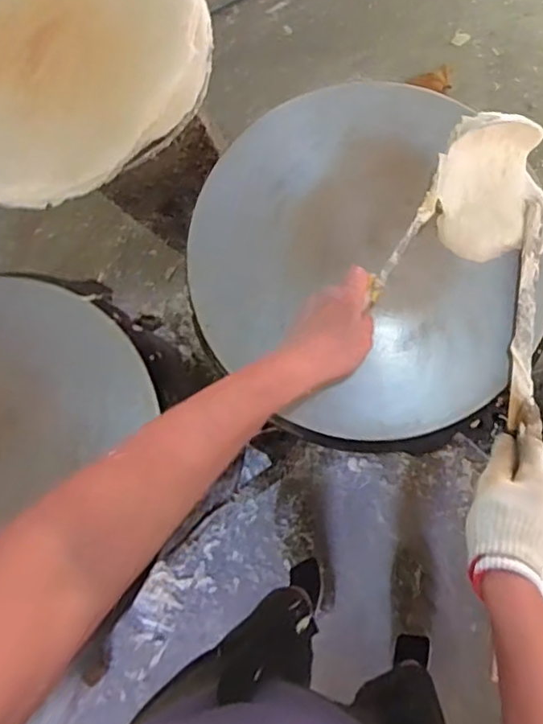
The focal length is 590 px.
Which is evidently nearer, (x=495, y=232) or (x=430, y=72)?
(x=495, y=232)

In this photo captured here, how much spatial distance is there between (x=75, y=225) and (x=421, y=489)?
43.45 inches

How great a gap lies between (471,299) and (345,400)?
165 millimetres

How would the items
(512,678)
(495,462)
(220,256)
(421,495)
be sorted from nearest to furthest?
(512,678), (495,462), (220,256), (421,495)

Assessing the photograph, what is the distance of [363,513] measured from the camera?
1.377m

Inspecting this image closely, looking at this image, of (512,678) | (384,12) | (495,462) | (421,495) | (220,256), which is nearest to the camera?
(512,678)

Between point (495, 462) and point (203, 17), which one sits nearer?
point (495, 462)

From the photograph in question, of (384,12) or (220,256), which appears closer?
(220,256)

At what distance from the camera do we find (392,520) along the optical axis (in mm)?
1362

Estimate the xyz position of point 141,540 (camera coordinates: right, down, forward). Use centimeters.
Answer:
(-7.4, 10.3, 40.4)

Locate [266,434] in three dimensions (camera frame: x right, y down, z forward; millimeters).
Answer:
(-1, 99, 914)

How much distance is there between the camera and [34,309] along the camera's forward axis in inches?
26.17

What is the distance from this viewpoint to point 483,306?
582mm

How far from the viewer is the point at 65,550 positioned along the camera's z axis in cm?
36.0

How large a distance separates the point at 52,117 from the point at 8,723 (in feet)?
1.871

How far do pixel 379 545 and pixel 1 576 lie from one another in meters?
1.123

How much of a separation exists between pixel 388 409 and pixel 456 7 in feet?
4.656

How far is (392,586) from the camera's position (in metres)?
1.331

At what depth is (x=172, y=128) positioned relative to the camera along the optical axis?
655 mm

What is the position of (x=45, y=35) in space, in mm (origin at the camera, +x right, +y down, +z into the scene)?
(-268, -389, 679)

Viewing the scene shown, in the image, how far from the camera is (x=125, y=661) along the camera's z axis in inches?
56.85

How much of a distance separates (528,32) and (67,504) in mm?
1658

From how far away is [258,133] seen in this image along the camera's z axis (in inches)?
24.31
